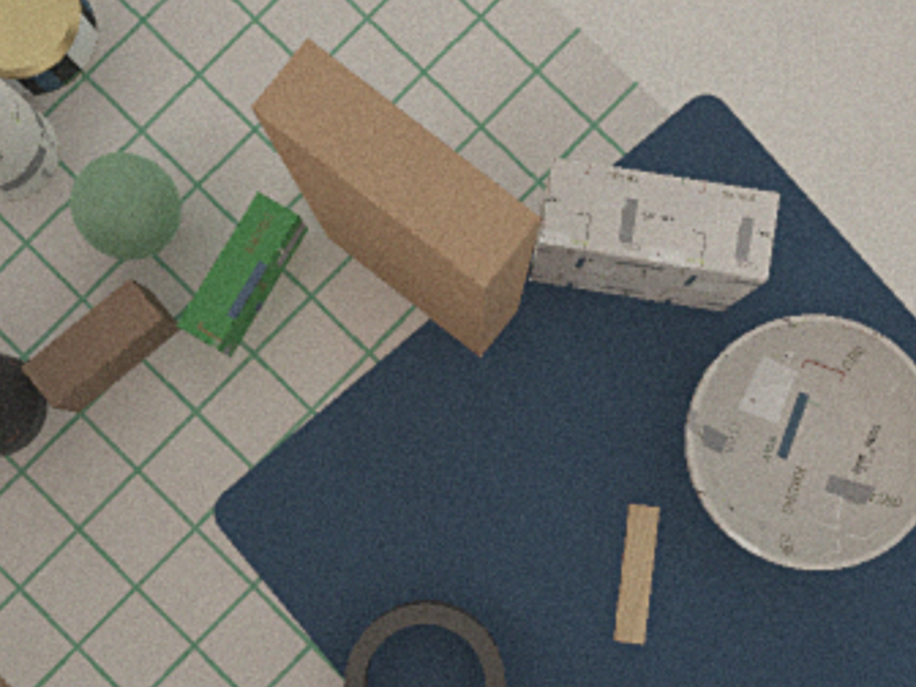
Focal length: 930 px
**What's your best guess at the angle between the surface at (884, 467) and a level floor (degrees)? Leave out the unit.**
49

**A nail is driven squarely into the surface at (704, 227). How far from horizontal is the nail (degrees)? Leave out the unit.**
90

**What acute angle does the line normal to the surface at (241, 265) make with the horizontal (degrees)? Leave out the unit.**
90

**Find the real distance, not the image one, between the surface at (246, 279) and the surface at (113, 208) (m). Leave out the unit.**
0.087

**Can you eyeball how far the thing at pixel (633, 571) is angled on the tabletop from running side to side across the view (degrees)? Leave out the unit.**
83

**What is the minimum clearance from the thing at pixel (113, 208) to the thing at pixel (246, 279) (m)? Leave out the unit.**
0.034

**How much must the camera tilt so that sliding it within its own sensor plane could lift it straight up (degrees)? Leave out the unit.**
81

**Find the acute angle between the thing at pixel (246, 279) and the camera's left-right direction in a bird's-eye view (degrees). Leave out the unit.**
60

